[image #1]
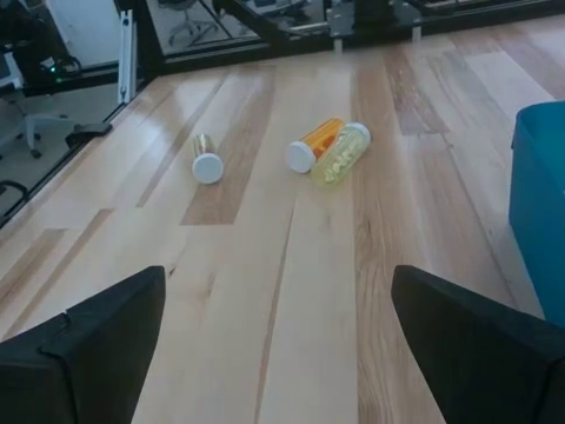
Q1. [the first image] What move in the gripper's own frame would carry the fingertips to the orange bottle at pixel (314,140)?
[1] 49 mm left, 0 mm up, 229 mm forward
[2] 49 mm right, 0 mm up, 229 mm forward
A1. [2] 49 mm right, 0 mm up, 229 mm forward

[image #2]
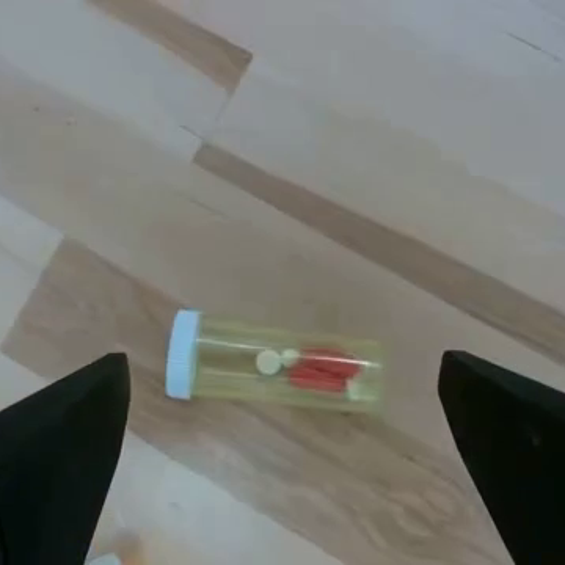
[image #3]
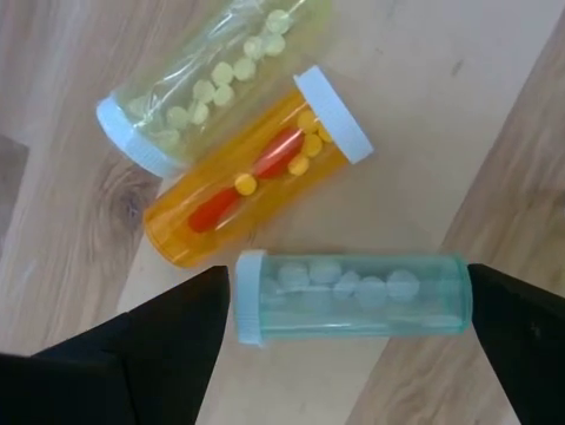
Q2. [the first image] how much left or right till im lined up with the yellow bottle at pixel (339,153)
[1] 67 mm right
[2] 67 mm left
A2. [1] 67 mm right

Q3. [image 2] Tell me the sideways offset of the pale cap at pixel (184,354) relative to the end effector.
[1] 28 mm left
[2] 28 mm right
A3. [1] 28 mm left

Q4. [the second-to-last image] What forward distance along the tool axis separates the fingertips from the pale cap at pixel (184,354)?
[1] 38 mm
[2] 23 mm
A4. [1] 38 mm

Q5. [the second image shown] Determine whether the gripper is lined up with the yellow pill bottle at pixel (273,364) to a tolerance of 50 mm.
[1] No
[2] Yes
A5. [2] Yes

